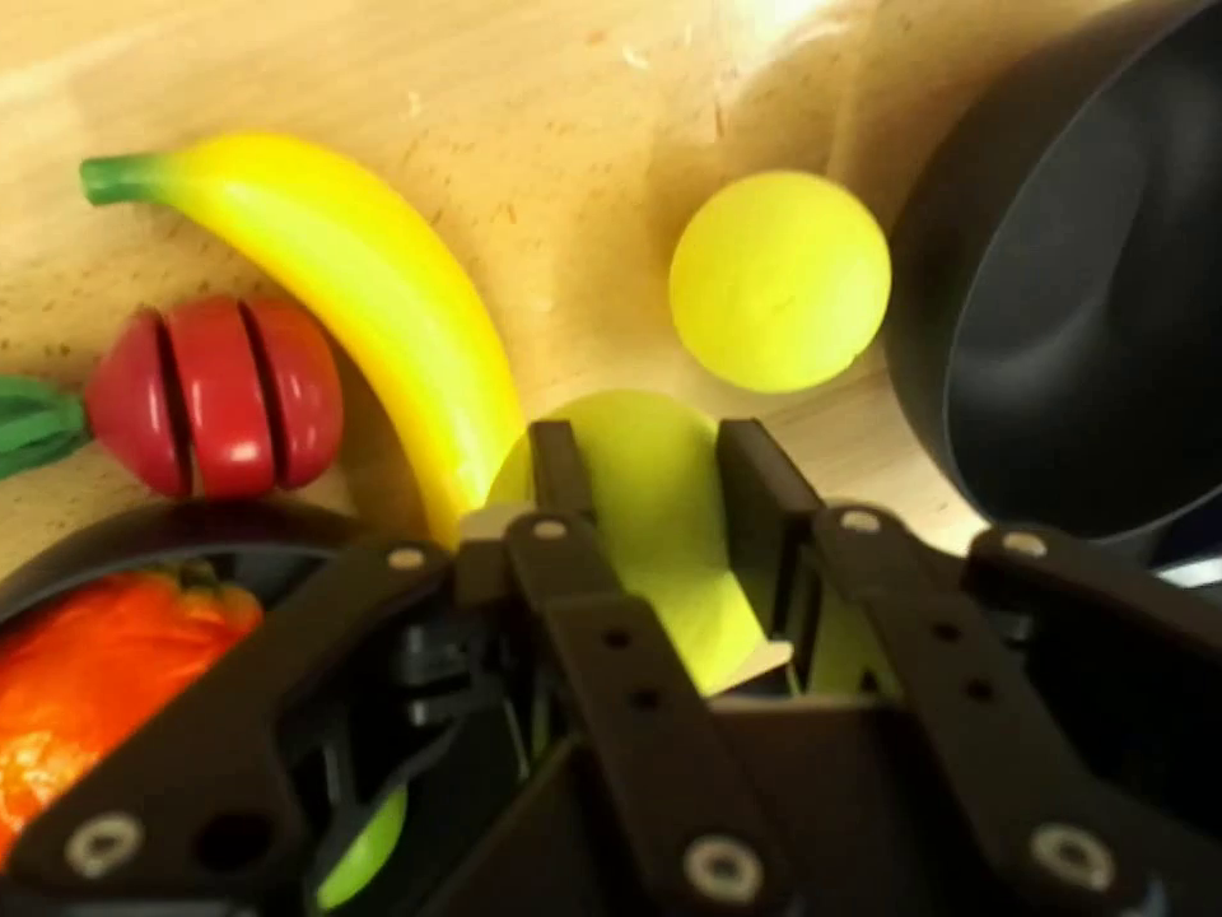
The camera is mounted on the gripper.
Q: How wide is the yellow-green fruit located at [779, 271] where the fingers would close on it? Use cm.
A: 5.4 cm
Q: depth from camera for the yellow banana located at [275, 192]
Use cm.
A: 20.4 cm
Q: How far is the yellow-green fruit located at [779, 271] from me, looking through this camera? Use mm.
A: 227 mm
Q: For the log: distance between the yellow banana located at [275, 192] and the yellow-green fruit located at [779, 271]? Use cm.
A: 11.9 cm
